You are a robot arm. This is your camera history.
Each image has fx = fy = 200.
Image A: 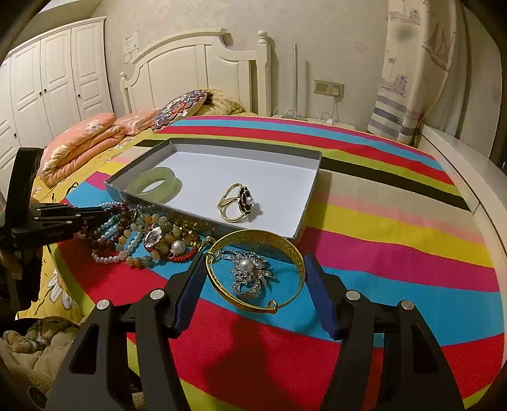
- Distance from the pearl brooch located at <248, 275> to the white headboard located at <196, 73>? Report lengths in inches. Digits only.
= 57.5
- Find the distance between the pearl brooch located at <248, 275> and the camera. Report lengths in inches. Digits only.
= 5.9
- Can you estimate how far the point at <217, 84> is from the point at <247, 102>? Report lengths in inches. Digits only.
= 10.5
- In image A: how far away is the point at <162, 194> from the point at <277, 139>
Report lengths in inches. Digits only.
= 10.2
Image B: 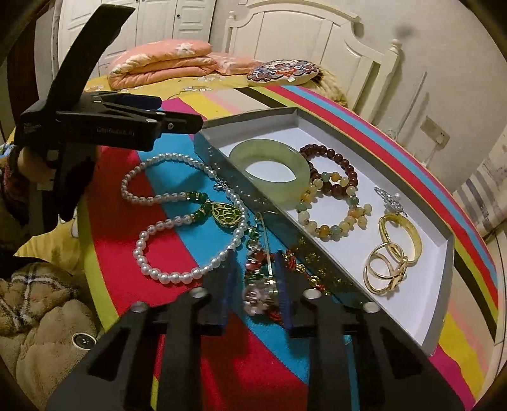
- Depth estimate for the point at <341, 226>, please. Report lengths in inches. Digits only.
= 6.1
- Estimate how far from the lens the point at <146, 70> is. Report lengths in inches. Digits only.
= 31.5
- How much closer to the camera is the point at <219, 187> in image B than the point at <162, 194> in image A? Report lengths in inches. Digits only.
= 2.6
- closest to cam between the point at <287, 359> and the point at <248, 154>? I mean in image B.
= point at <287, 359>
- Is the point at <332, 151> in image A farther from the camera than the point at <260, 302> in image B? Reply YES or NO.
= YES
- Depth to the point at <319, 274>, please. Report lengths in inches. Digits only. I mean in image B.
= 4.8
